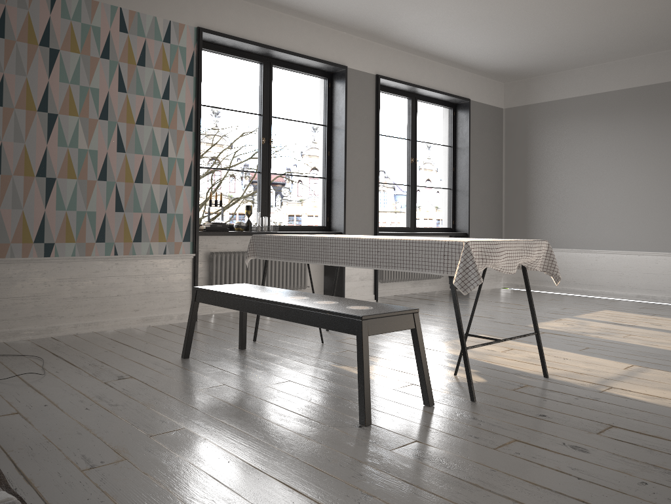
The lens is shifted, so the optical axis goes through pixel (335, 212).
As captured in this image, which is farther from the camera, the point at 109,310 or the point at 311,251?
the point at 109,310

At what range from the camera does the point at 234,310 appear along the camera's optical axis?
18.8 ft

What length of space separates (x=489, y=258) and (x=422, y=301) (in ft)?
12.7

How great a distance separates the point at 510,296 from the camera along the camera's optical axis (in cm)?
734

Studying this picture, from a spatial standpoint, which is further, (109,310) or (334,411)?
(109,310)

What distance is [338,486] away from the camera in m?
1.89

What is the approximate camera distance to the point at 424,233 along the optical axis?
24.0 feet

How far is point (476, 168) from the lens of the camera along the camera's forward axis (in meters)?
8.07

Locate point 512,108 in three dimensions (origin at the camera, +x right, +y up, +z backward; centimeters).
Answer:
(257, 151, -844)

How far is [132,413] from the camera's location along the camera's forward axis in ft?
8.51

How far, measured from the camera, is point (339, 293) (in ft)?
20.8

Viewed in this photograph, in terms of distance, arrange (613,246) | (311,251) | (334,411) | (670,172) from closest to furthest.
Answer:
(334,411), (311,251), (670,172), (613,246)

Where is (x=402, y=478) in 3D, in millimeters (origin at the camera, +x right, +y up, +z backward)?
(227, -898, -1956)

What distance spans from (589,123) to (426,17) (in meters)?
3.03

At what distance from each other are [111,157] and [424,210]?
51.8m

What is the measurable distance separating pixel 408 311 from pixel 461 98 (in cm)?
560

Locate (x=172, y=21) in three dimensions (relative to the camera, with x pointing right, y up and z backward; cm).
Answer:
(-142, 166, -505)

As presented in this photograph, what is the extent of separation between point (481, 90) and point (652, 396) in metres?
5.85

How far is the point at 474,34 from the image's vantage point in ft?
21.1

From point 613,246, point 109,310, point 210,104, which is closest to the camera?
point 109,310

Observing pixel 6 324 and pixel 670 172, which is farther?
pixel 670 172

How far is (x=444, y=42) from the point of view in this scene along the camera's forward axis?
6.73 metres

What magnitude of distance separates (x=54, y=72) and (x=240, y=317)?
2366 mm
